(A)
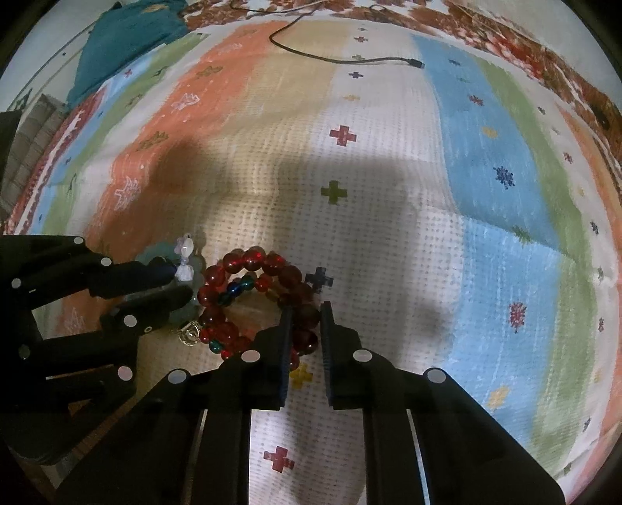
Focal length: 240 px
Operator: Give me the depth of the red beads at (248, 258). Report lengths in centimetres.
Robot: 13.7
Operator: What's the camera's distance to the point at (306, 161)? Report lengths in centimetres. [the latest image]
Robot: 15.8
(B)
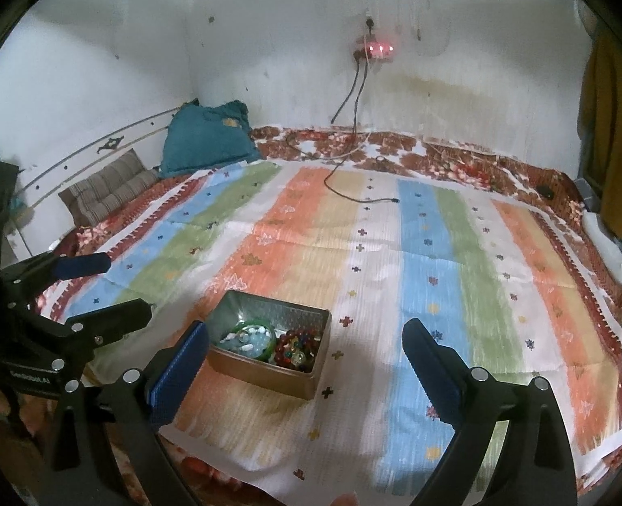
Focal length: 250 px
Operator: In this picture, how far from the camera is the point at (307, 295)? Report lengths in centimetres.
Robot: 39.1
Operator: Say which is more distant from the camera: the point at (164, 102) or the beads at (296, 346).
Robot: point at (164, 102)
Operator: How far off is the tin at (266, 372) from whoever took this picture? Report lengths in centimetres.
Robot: 23.7
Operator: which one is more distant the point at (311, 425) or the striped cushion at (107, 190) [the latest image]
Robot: striped cushion at (107, 190)
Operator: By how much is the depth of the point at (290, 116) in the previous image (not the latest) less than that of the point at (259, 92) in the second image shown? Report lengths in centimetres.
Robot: 85.4
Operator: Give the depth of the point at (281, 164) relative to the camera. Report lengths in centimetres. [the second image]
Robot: 83.1
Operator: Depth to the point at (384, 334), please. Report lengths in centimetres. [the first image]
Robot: 12.0
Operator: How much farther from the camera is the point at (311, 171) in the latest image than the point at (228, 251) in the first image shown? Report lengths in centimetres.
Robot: 62.6
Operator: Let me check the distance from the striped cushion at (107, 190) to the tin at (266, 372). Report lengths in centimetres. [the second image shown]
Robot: 85.2
